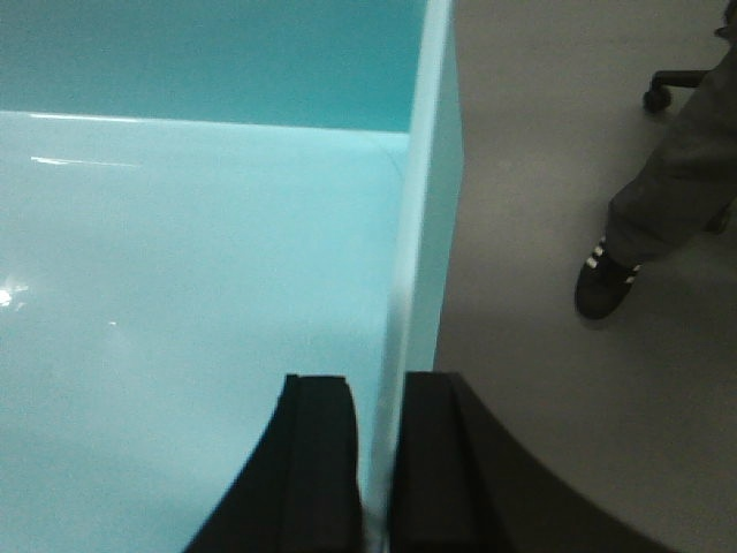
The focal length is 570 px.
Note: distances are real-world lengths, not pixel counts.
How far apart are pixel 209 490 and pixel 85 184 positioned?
12.8 cm

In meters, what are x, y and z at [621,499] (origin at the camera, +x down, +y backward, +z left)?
(0.467, -1.107, -0.488)

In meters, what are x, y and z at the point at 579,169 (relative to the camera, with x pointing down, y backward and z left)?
(-0.210, -1.369, -0.507)

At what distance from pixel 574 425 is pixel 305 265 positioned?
3.580ft

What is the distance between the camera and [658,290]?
1.24 meters

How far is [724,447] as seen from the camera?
1.11m

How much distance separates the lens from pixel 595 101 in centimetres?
143.2

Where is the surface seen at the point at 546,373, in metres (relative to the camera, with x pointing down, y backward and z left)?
(0.245, -1.204, -0.376)

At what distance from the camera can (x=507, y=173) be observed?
1.41m

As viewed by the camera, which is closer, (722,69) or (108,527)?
(108,527)

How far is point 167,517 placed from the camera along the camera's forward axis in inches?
8.31

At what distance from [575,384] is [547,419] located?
9.5 cm

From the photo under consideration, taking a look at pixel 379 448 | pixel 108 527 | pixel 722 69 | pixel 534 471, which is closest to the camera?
pixel 534 471

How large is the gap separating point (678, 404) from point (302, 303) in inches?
45.95

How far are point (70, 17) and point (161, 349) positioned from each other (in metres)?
0.13

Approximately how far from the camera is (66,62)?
0.749ft

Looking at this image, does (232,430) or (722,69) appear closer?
(232,430)

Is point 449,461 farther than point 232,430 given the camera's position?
No

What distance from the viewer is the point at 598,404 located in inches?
45.86

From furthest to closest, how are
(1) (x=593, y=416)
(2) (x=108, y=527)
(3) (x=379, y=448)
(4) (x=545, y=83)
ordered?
(4) (x=545, y=83) > (1) (x=593, y=416) > (2) (x=108, y=527) > (3) (x=379, y=448)

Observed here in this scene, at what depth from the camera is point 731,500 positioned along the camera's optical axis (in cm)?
101.6

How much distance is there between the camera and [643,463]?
3.652 feet
